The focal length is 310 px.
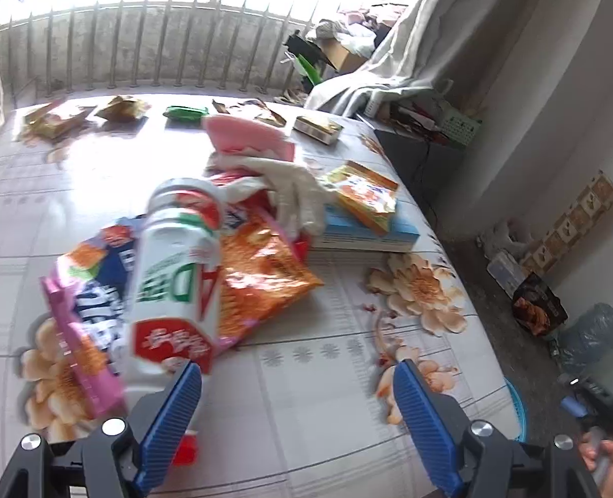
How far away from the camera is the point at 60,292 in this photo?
16.9 cm

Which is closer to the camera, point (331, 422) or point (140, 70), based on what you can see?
point (331, 422)

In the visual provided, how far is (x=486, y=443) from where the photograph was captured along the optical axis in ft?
0.203

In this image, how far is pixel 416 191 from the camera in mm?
1217

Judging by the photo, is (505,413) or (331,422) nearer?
(331,422)

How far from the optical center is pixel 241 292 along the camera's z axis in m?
0.241

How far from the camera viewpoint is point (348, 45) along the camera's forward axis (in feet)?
4.052

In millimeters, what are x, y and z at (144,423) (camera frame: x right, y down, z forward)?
(-46, 48, 70)

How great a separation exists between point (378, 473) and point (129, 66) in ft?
7.635

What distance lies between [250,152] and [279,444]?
282 millimetres

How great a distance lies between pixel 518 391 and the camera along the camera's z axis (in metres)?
0.894

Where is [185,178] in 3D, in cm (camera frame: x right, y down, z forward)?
(-9.0, -5.5, 21.9)

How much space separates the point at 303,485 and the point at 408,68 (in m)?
1.228

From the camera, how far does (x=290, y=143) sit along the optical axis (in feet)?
1.080

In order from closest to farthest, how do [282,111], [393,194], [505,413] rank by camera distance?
1. [505,413]
2. [393,194]
3. [282,111]

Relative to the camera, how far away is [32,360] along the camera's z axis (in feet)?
0.461

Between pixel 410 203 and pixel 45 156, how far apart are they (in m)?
0.505

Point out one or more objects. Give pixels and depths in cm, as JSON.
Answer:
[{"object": "tabletop", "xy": [308, 393], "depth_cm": 20.2}]
